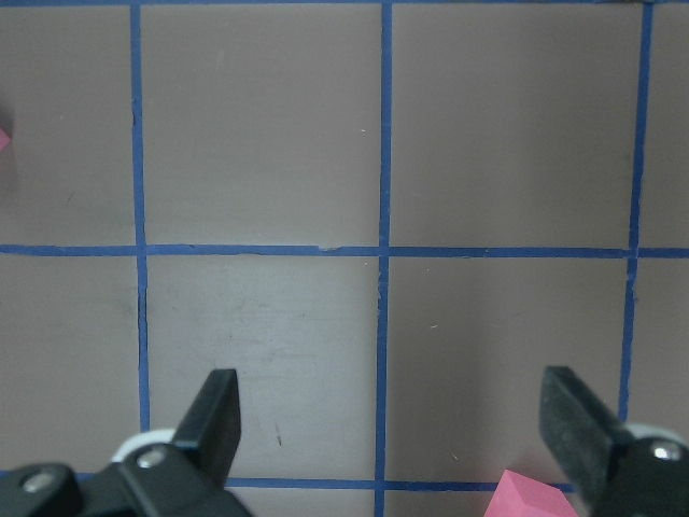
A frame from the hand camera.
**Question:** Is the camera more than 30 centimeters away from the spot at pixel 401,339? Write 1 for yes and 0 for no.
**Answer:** 1

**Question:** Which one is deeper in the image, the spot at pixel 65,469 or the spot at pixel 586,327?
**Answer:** The spot at pixel 586,327 is farther.

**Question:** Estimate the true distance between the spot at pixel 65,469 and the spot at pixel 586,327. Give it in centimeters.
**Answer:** Roughly 48.7 centimeters.

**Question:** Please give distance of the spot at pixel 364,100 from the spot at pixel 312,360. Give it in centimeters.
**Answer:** About 25.8 centimeters apart.

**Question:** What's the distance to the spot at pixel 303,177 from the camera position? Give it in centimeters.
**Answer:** The spot at pixel 303,177 sits about 48.7 centimeters away.

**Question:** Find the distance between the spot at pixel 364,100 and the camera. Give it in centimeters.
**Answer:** Estimated at 48.0 centimeters.

